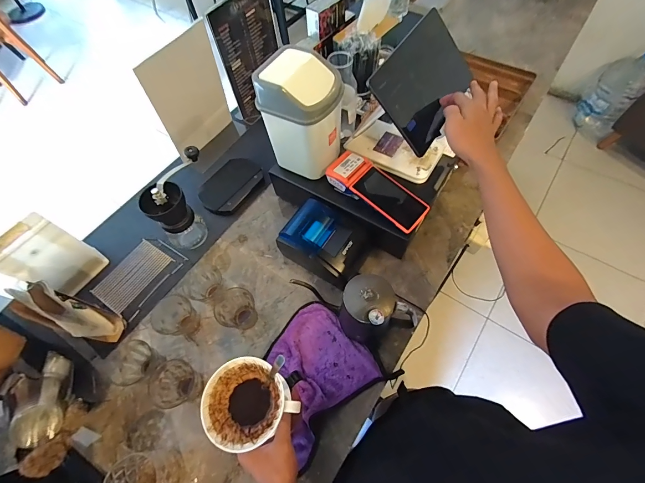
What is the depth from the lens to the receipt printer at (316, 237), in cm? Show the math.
Edges: (289, 219), (361, 263)
Real span parallel to the image plane ≈ 18.7 cm
Span in pixels = √((361 − 289)² + (263 − 219)²) = 84 px
Focal length ≈ 310 px
Depth = focal length × real span / span in pixels = 310 × 18.7 / 84 = 69.0 cm
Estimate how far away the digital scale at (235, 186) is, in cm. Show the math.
Edges: (252, 161), (207, 209)
Real span parallel to the image plane ≈ 17.7 cm
Span in pixels = √((252 − 207)² + (209 − 161)²) = 66 px
Depth = focal length × real span / span in pixels = 310 × 17.7 / 66 = 83.1 cm
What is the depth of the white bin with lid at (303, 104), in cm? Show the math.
Edges: (275, 52), (322, 176)
Real span parallel to the image plane ≈ 27.3 cm
Span in pixels = √((322 − 275)² + (176 − 52)²) = 133 px
Depth = focal length × real span / span in pixels = 310 × 27.3 / 133 = 63.6 cm
